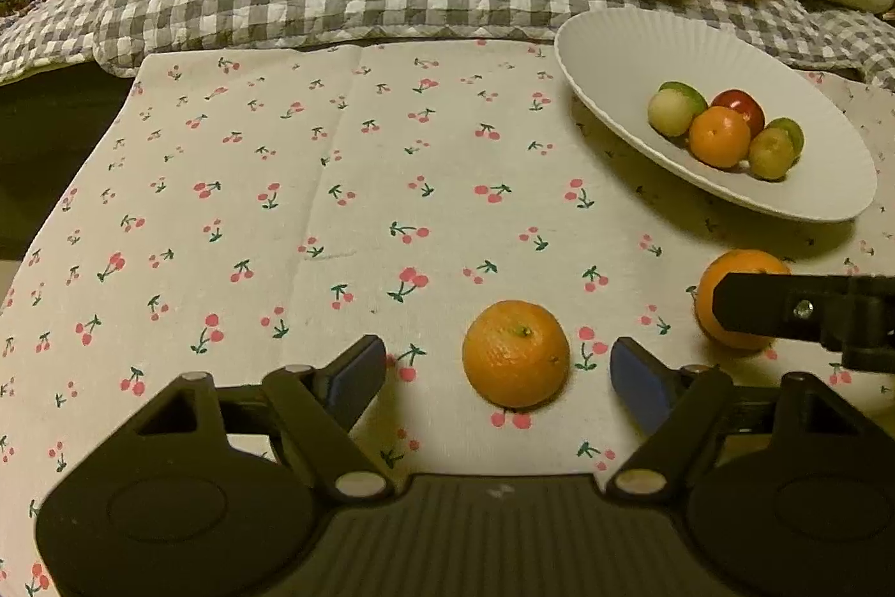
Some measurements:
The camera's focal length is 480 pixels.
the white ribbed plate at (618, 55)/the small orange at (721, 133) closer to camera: the small orange
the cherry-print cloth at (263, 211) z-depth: 20.6 centimeters
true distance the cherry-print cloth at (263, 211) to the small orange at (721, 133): 23.3 centimeters
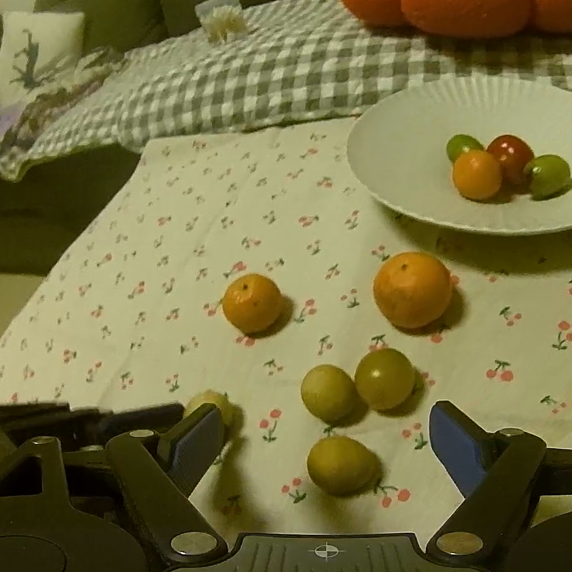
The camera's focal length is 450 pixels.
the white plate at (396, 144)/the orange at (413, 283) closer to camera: the orange
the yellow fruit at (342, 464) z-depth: 18.1 centimeters
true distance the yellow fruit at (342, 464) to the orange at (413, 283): 9.5 centimeters
